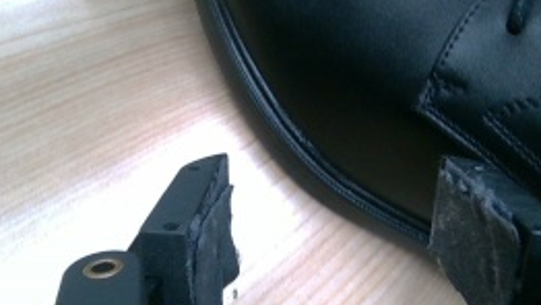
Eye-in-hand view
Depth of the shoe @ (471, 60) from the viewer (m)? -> 0.13
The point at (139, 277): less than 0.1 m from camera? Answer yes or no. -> yes
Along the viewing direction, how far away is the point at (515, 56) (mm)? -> 123
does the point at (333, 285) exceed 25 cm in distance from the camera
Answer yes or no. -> no
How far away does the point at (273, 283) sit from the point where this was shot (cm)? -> 15
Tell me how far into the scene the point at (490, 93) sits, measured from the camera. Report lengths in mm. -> 125
